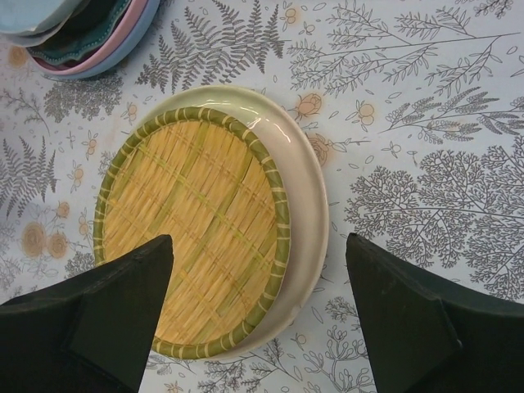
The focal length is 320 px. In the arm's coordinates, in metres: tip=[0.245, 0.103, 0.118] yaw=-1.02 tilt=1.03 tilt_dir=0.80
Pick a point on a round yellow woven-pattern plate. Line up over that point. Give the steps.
Round yellow woven-pattern plate: at (193, 178)
Going straight down, the gripper lands at: (287, 240)
Error right in the picture ≈ -0.079 m
Error up in the picture ≈ 0.045 m
Picture right, in the arm's axes = (cos(yaw), sin(yaw)) = (cos(-1.02), sin(-1.02)) = (0.523, -0.852)
Picture up, in the arm's axes = (-sin(yaw), cos(yaw)) = (0.852, 0.523)
Move = error right · picture right + error up · picture up = -0.079 · (0.523, -0.852) + 0.045 · (0.852, 0.523) = (-0.003, 0.091) m
New position = tip + move = (0.245, 0.103) + (-0.003, 0.091) = (0.242, 0.194) m
Distance to move = √((-0.003)² + 0.091²) = 0.091 m
Lined up before the move (within 0.02 m)? 0.091 ≥ 0.02, so no
